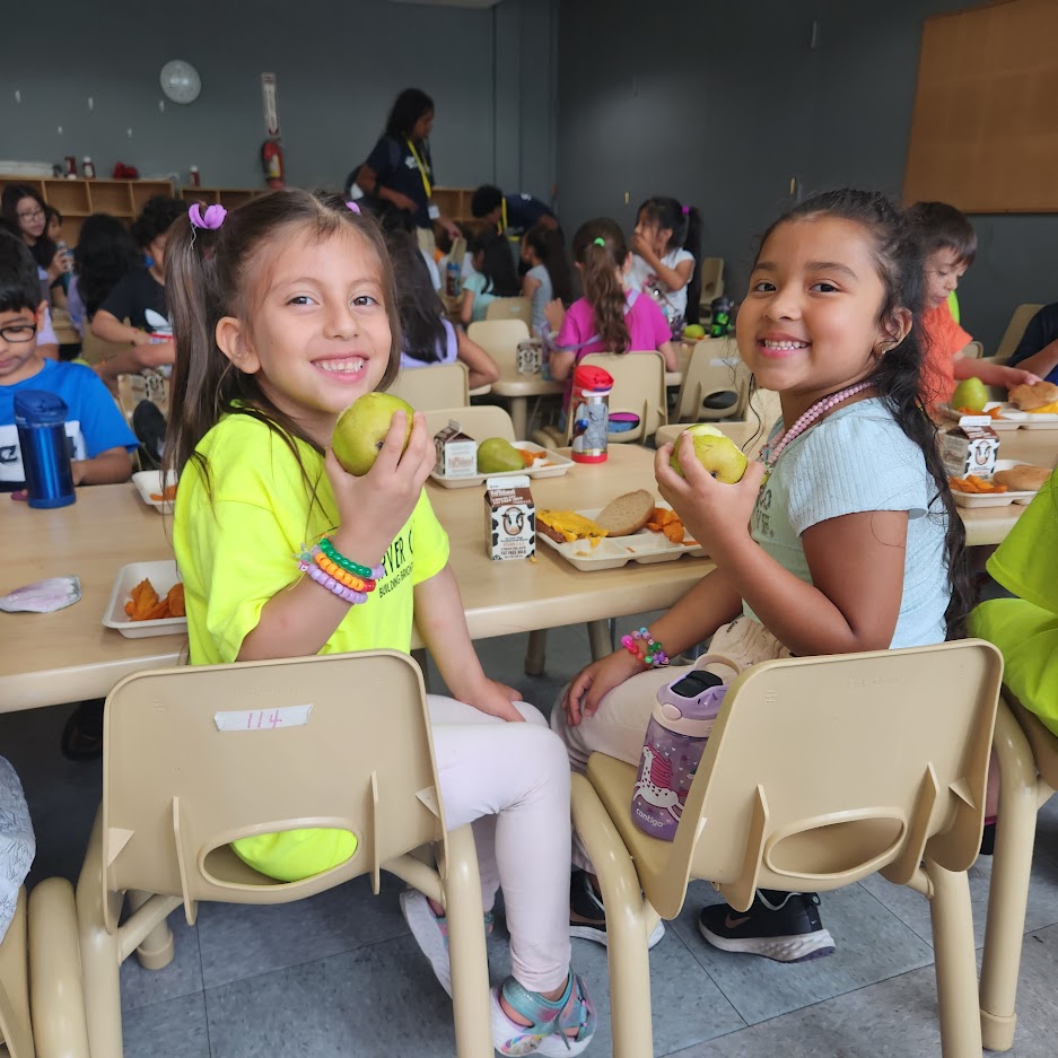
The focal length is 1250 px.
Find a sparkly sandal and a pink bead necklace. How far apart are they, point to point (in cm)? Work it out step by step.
Sparkly sandal: pixel (543, 1020), depth ≈ 144.4 cm
Pink bead necklace: pixel (810, 420), depth ≈ 143.7 cm
Offset across the image ≈ 75.4 cm
Depth offset = 144.4 - 143.7 = 0.7 cm
Distance = √(offset across the image² + depth offset²) = √(75.4² + 0.7²) = 75.4 cm
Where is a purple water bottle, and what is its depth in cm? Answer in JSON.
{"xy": [675, 749], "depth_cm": 128.7}
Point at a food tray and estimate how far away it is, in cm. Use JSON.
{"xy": [622, 547], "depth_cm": 154.5}
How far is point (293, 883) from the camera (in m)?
1.253
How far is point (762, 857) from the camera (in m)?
1.238
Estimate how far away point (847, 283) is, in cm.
138.7
